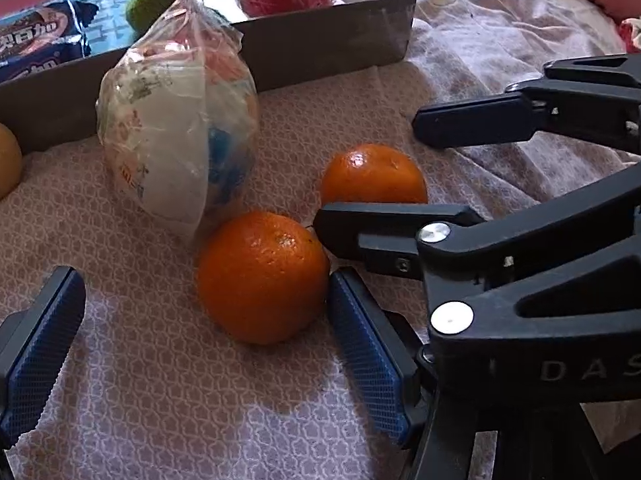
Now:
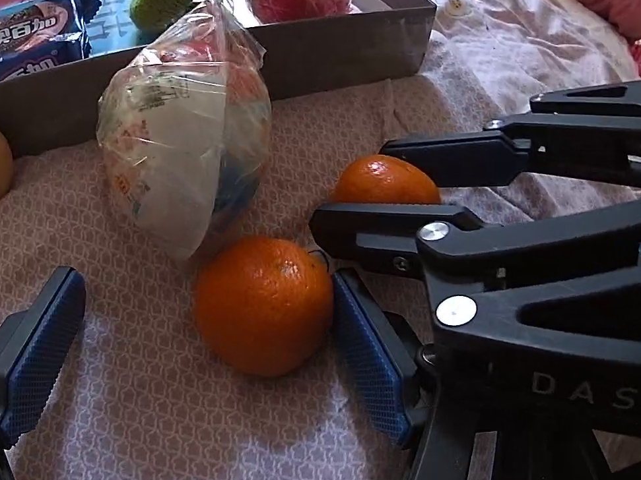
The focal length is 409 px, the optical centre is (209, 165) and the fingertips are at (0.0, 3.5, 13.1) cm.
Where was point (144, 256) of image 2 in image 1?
[149, 238]
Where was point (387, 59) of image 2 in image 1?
[373, 48]
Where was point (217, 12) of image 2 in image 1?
[189, 5]
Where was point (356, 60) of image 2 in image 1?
[342, 50]
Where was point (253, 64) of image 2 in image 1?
[232, 47]
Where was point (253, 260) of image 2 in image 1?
[252, 230]
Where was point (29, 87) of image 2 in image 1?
[33, 87]
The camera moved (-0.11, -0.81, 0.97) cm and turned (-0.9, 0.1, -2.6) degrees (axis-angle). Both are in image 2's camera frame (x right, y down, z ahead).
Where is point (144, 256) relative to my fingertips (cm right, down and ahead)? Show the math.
Same point in image 1: (149, 238)
Lens distortion: too large to triangulate
Depth ≈ 12.9 cm
Right of the camera = (x - centre x) × depth / focal length = (144 - 209) × 12.9 / 409 = -2.1 cm
Down from the camera = (y - centre y) × depth / focal length = (256 - 165) × 12.9 / 409 = 2.9 cm
From the fingertips = (right, down, depth) - fingertips = (-2.1, 2.9, 12.9) - (0.0, 3.5, 13.1) = (-2.1, -0.6, -0.2) cm
Between the fingers? maybe
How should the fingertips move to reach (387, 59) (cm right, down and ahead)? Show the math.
Same point in image 1: (373, 48)
Lens distortion: too large to triangulate
Depth ≈ 17.8 cm
Right of the camera ≈ 8.5 cm
Down from the camera ≈ -5.1 cm
From the fingertips = (right, down, depth) - fingertips = (8.5, -5.1, 17.8) - (0.0, 3.5, 13.1) = (8.5, -8.6, 4.7) cm
Between the fingers? no
